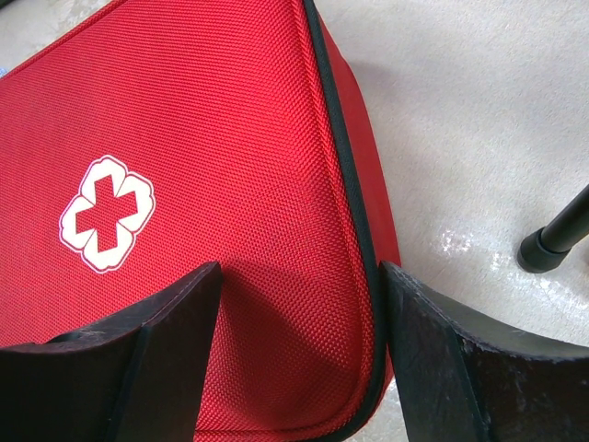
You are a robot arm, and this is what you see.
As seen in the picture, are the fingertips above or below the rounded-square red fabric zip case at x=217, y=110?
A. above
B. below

B. below

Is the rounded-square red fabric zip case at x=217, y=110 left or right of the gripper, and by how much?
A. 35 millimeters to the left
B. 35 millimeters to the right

A. 35 millimeters to the left

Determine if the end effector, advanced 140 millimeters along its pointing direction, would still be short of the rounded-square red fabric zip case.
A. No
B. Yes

A. No

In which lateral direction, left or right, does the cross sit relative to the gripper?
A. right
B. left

B. left

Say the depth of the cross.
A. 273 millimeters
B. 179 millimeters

B. 179 millimeters

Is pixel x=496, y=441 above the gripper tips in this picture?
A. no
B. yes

A. no

